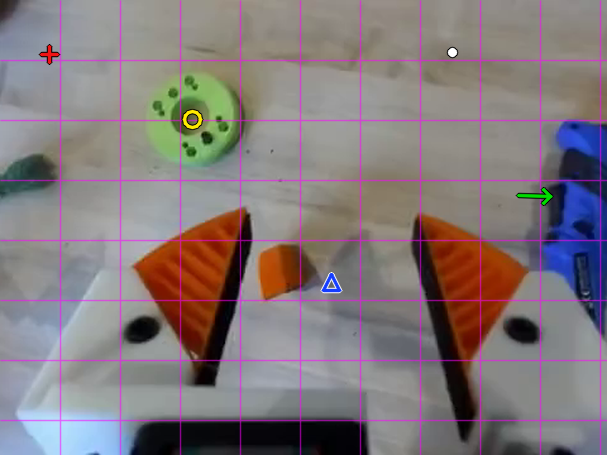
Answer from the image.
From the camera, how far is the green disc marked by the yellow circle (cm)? around 45.6 cm
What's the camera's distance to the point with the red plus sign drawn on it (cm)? around 49.6 cm
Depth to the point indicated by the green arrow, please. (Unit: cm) around 38.0 cm
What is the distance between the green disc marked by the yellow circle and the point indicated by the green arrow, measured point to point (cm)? around 33.4 cm
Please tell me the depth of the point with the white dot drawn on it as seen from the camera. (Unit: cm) around 42.3 cm
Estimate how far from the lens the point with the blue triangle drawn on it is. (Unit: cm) around 42.5 cm
